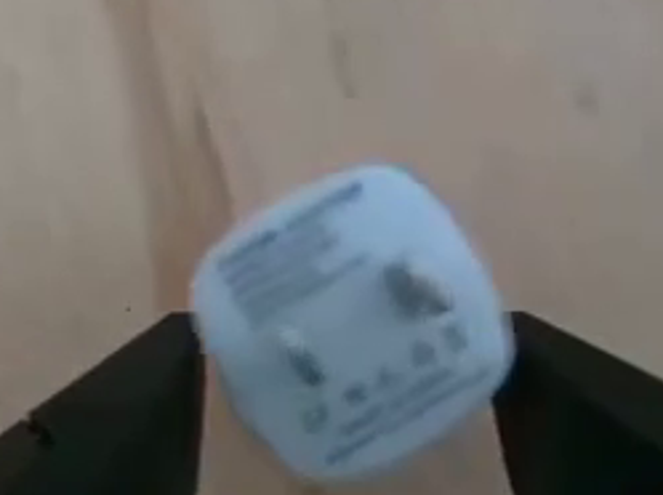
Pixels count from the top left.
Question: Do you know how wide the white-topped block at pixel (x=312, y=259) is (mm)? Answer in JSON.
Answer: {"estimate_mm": 31}

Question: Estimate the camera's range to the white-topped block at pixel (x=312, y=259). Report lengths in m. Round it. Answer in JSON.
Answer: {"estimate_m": 0.09}

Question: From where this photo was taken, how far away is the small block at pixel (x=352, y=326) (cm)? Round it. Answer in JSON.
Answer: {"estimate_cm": 9}

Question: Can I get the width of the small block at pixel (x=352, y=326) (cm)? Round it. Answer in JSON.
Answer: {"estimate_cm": 3}

